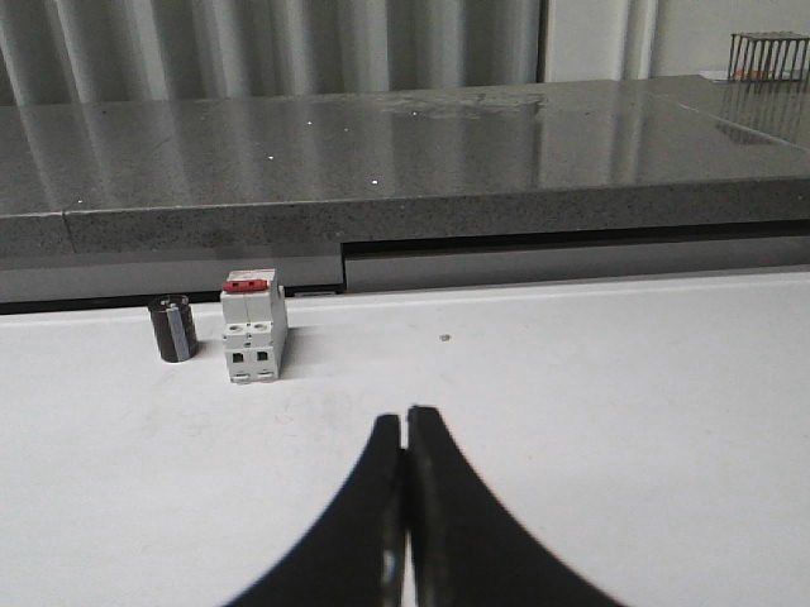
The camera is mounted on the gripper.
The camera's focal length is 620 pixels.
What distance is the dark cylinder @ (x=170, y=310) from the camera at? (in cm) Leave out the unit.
47.5
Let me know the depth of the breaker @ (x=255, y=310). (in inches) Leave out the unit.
17.8
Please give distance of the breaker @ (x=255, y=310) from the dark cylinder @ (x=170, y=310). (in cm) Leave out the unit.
7.3
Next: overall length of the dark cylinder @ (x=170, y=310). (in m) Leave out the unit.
0.054
